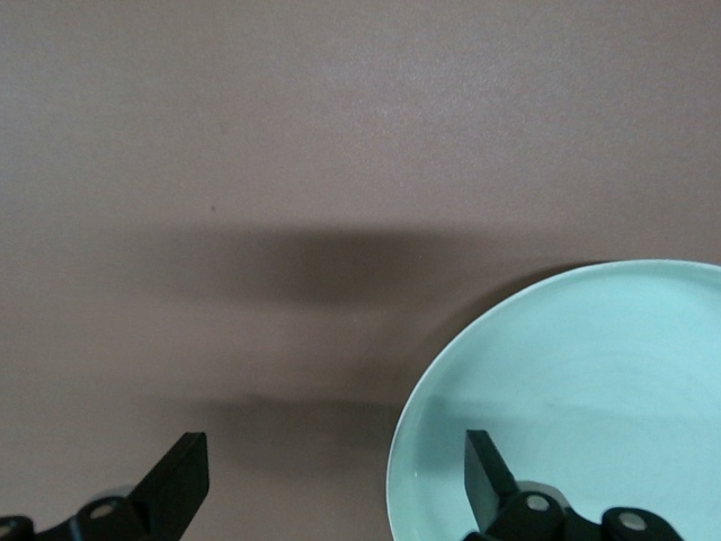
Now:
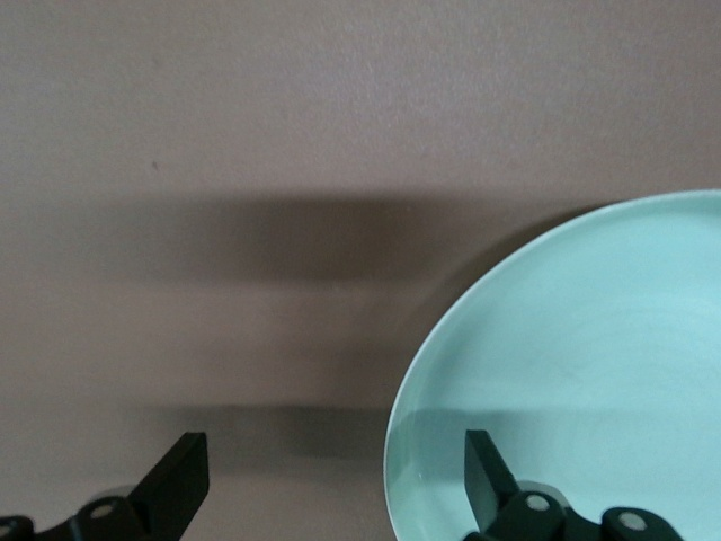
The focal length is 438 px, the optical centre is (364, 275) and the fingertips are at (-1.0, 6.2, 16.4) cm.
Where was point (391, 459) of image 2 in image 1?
[394, 463]
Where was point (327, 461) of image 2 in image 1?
[334, 461]
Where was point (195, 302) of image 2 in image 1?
[227, 319]
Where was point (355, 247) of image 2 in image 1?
[374, 284]
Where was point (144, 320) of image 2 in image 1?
[179, 332]
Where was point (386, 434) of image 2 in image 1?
[392, 442]
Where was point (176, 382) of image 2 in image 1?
[199, 385]
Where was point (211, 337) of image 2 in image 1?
[237, 349]
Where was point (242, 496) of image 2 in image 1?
[247, 489]
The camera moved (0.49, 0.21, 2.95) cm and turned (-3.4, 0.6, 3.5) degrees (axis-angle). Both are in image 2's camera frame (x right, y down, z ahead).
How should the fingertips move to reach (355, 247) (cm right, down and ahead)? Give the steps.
Match in image 1: (374, 284)
Lens distortion: small
With the camera's turn undone = (374, 284) rotated by (3.4, -0.6, -3.5) degrees = (369, 258)
Parallax in x = 369 - 355 = 14 px
Pixels from centre = 369 - 364 = 5 px
Depth = (focal length · move right - pixels from centre · move ahead) / parallax = (438 · 0.49 - 5 · 2.95) / 14 = (214.62 - 14.75) / 14 = 199.87 / 14 = 14.3 cm
Right of the camera = (x - centre x) · depth / focal length = (355 - 364) · 14.3 / 438 = -0.3 cm
Down from the camera = (y - centre y) · depth / focal length = (247 - 275) · 14.3 / 438 = -0.9 cm
Offset = (right, down, depth) - fingertips = (-0.3, -0.9, 14.3) - (-1.0, 6.2, 16.4) = (0.7, -7.1, -2.1) cm
Between the fingers? no
